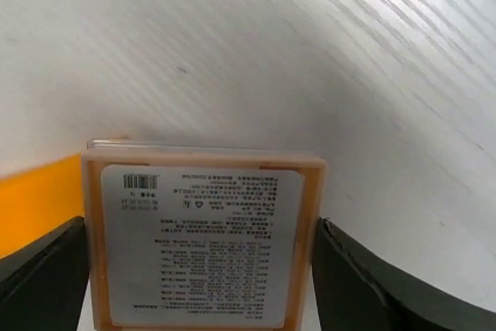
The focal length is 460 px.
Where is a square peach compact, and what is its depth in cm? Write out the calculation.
Pixel: (198, 241)
Edges: (90, 240), (313, 241)
Apparent size = sqrt((313 - 90)**2 + (241 - 240)**2) = 223 px
Real size ~ 6.8 cm
Depth = focal length * real size / apparent size = 460 * 6.8 / 223 = 14.0 cm
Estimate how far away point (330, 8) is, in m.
0.162
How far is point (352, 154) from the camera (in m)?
0.178
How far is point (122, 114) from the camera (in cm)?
18.9
